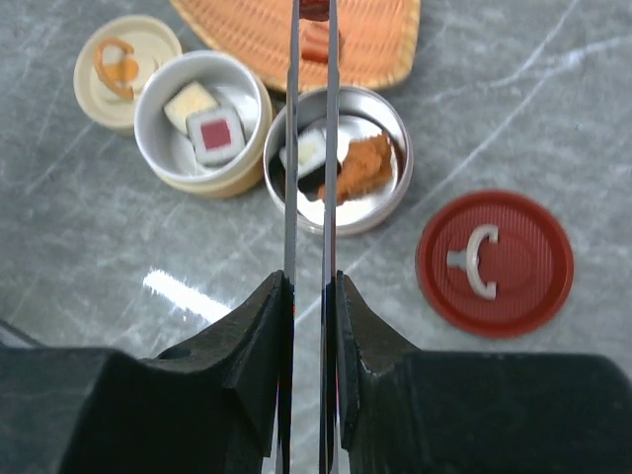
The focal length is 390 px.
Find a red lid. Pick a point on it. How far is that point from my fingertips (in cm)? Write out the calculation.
Where the fingertips would meet: at (309, 283), depth ~ 14.9 cm
Red lid: at (495, 262), depth ~ 29.9 cm
Ahead = object depth - fingertip depth = 29.9 - 14.9 = 15.0 cm
Right of the fingertips ~ 13.8 cm
Down from the fingertips ~ 0.3 cm
Straight-line distance = sqrt(ahead**2 + right**2 + down**2) = sqrt(15.0**2 + 13.8**2 + 0.3**2) = 20.4 cm
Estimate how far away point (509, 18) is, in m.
0.34
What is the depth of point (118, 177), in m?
0.38
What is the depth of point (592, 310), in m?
0.30
